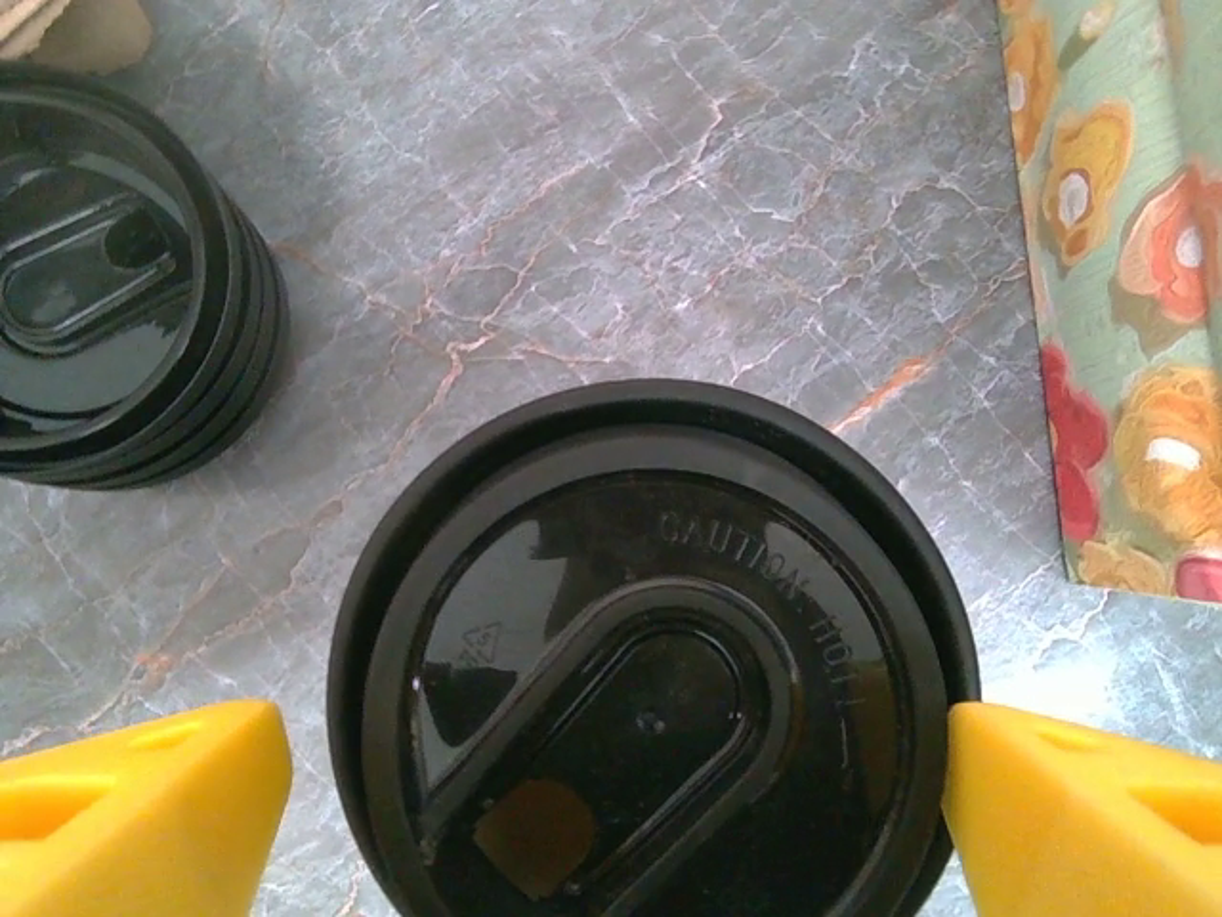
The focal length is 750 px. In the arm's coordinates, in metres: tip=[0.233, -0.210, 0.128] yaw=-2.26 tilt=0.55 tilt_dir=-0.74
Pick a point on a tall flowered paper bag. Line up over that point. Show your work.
Tall flowered paper bag: at (1125, 287)
Spot straight below the gripper: (611, 738)
Error right in the picture ≈ 0.125 m
Error up in the picture ≈ 0.082 m
Picture right, in the arm's axes = (cos(yaw), sin(yaw)) = (cos(-2.26), sin(-2.26)) = (-0.636, -0.772)
Picture up, in the arm's axes = (-sin(yaw), cos(yaw)) = (0.772, -0.636)
Move = error right × picture right + error up × picture up = 0.125 × (-0.636, -0.772) + 0.082 × (0.772, -0.636) = (-0.016, -0.149) m
Goal = tip + move = (0.233, -0.210) + (-0.016, -0.149) = (0.217, -0.359) m
Length of the move = √((-0.016)² + (-0.149)²) = 0.150 m
Lined up before the move (within 0.02 m)? 0.150 ≥ 0.02, so no
